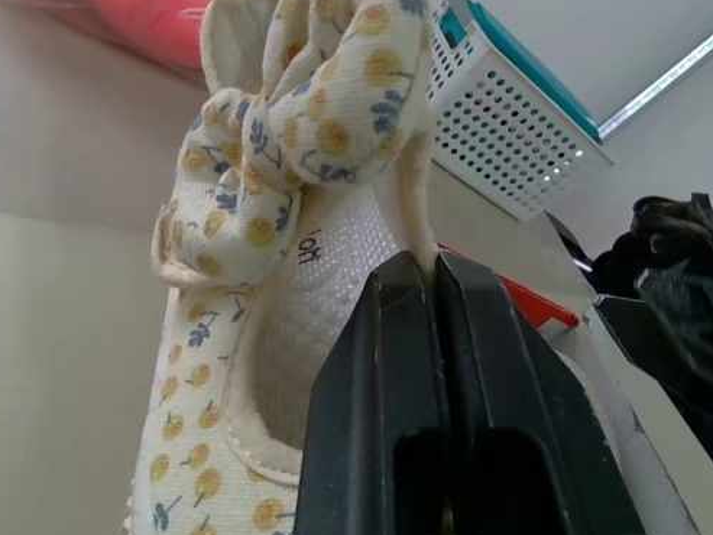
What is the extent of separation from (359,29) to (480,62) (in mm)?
469

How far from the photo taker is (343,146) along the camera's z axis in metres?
0.07

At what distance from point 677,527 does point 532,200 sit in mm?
369

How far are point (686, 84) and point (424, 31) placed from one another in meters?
1.19

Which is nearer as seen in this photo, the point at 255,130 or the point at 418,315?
the point at 418,315

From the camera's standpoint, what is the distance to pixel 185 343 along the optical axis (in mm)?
127

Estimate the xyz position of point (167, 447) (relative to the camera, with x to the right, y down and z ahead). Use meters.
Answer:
(-0.036, 0.035, 0.112)

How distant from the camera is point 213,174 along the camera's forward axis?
0.13 metres

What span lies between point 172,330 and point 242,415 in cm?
3.4

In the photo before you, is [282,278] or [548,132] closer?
[282,278]

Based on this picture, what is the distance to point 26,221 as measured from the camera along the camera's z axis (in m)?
0.22

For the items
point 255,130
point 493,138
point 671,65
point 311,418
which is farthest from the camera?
point 671,65

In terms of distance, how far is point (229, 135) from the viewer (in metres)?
0.13

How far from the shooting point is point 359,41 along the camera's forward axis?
70 millimetres

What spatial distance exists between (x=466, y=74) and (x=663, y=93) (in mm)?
759

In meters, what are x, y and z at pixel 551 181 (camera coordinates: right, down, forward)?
(0.205, -0.091, 0.588)

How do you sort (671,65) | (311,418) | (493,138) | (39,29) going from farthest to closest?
1. (671,65)
2. (493,138)
3. (39,29)
4. (311,418)

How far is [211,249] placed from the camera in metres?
0.12

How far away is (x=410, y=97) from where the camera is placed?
0.07 m

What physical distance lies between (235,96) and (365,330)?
0.08m

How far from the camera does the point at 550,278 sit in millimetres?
624

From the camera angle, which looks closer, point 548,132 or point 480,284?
point 480,284

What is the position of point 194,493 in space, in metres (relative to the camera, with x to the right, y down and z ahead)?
(-0.029, 0.040, 0.103)
